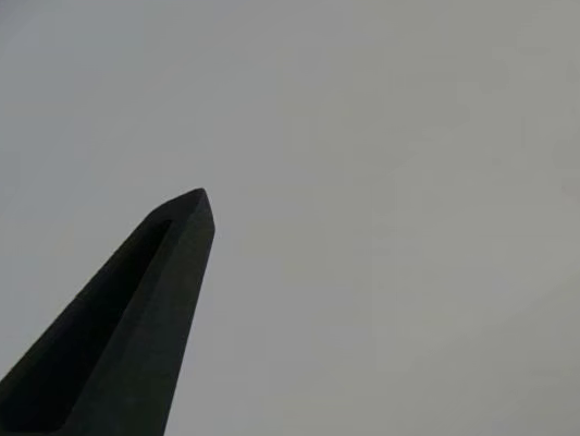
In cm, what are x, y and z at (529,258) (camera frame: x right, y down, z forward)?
(9.9, 1.7, 27.8)

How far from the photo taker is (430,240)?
29.9cm

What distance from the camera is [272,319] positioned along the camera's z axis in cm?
33.0

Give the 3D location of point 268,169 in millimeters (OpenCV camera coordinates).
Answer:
(-9, -23, 343)

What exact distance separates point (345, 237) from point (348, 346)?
0.049 metres

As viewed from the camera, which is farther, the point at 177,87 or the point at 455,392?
the point at 177,87

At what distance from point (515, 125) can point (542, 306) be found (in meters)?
0.078

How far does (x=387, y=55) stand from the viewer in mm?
322

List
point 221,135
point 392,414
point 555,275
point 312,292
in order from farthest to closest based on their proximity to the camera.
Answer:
point 221,135 → point 312,292 → point 392,414 → point 555,275

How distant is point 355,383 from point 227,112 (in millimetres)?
145

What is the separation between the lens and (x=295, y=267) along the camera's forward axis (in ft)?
1.077

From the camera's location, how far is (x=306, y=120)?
337mm

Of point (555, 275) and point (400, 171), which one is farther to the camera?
point (400, 171)

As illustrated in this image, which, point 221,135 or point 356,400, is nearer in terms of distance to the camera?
point 356,400

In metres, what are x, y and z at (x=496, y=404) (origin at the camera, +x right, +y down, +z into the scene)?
(0.084, 0.077, 0.276)

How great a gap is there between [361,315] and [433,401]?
4.9 centimetres

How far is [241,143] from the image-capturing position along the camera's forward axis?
352mm

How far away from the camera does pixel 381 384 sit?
0.301 metres

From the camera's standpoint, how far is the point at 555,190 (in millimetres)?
277

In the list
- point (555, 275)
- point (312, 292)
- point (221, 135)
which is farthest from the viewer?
point (221, 135)

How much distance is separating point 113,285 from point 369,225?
0.731 feet

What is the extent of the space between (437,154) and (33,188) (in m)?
0.225

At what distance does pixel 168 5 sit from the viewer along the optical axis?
1.263 ft
